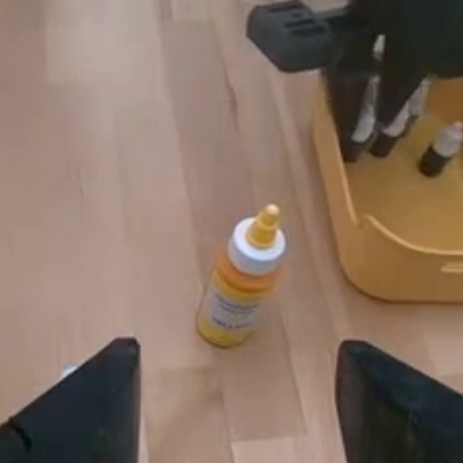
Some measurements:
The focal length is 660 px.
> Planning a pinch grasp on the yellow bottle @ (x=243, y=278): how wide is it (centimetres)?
Looks like 3.0 centimetres.
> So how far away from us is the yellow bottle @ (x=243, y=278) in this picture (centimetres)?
Roughly 34.5 centimetres from the viewpoint.
